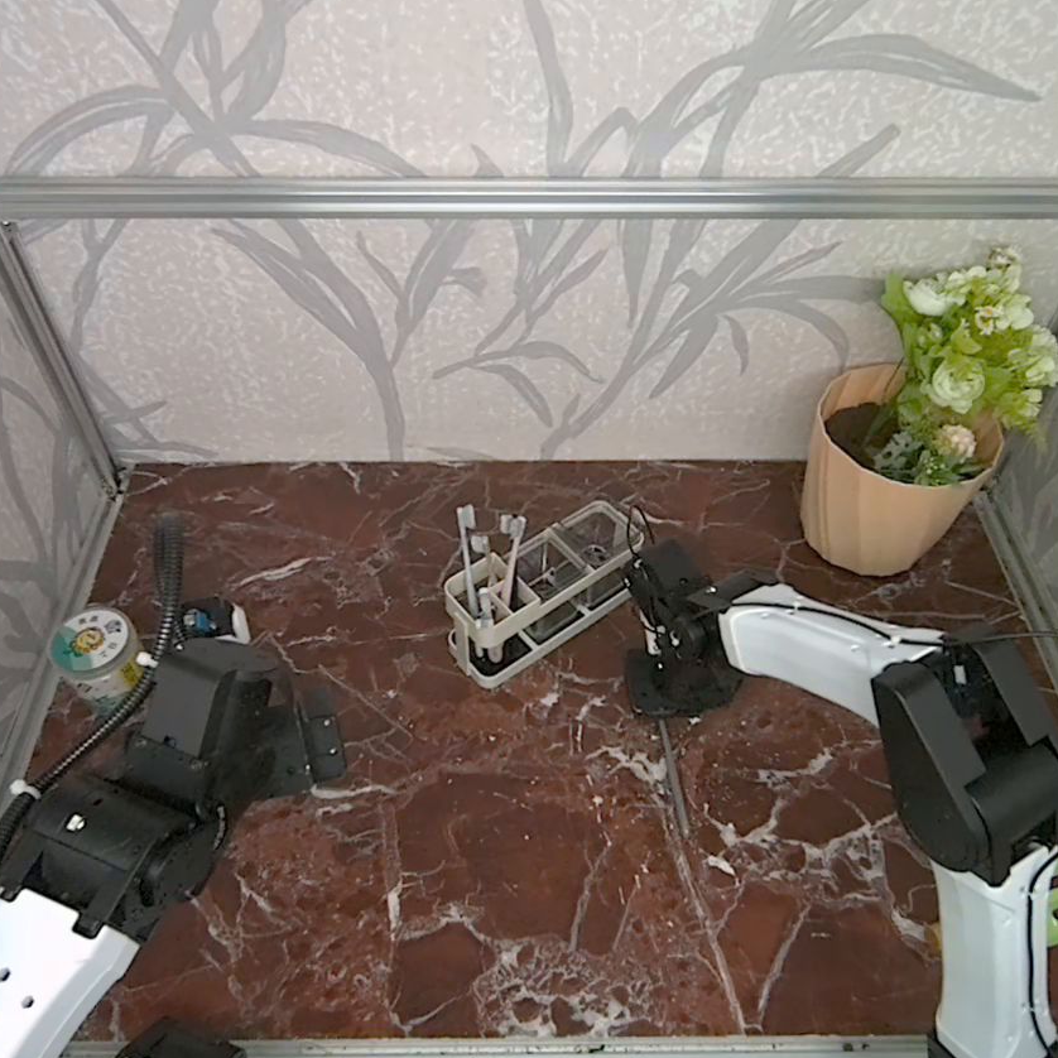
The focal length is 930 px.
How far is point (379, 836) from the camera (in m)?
0.912
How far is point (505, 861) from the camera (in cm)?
89.8
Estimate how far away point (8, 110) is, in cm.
90.5
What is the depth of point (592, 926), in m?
0.858
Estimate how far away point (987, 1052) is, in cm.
63.0
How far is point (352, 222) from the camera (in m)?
1.004
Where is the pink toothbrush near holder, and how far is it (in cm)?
(513, 524), 92.4 cm
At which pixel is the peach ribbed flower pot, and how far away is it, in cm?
(865, 518), 102.9 cm
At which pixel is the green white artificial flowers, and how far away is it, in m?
(977, 361), 0.933 m
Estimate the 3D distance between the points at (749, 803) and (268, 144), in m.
0.824
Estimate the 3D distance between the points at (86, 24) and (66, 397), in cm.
43.6
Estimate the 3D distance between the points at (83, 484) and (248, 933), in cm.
66.4
